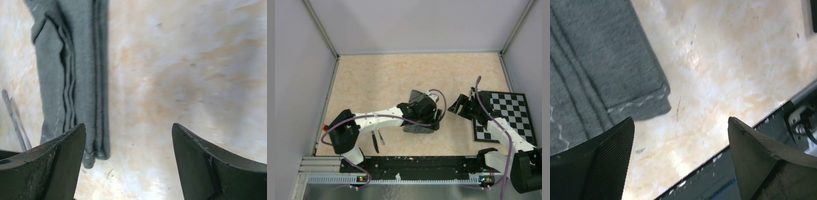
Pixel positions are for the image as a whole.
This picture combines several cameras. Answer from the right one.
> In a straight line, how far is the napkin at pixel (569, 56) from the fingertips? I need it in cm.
11.8
